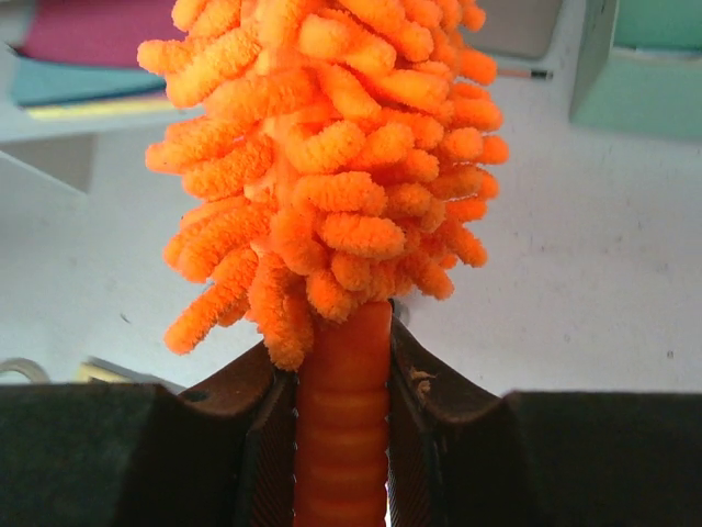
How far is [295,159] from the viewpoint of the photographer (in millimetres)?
90

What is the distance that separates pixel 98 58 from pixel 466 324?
14.40 inches

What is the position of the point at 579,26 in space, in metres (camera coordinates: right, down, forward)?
(0.222, -0.233, 0.416)

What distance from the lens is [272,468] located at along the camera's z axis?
75 mm

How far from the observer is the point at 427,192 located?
9.9 centimetres

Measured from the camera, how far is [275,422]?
7.7 centimetres

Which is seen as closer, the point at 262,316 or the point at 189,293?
the point at 262,316

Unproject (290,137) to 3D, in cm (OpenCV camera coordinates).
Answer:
(-1.2, -2.7, 9.1)

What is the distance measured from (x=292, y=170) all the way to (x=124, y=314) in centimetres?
40.7

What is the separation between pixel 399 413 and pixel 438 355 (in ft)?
0.989

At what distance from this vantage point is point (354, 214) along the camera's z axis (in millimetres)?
90

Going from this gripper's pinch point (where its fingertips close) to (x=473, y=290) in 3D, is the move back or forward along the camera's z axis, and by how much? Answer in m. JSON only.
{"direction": "forward", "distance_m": 0.232}

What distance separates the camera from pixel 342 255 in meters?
0.094

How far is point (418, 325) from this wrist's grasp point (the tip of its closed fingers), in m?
0.244

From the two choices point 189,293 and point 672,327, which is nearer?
point 672,327

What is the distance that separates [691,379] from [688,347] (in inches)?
0.97

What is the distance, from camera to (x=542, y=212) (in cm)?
38.5

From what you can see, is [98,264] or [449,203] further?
[98,264]

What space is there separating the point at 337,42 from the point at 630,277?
36.9 centimetres

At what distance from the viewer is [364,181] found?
0.087 m

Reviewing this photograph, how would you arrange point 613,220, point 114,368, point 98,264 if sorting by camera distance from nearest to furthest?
point 613,220, point 114,368, point 98,264

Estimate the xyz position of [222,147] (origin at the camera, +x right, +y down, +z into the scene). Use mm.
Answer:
(-28, -26, 94)

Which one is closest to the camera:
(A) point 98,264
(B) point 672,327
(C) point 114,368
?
(B) point 672,327

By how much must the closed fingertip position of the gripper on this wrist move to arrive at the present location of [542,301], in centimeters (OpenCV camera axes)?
(16.6, 1.1, 22.0)

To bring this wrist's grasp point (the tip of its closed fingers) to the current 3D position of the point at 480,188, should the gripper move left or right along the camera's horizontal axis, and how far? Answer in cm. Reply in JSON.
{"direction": "right", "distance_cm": 3.5}

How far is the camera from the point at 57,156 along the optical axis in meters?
0.436

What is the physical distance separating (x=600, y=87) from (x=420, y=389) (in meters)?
0.352
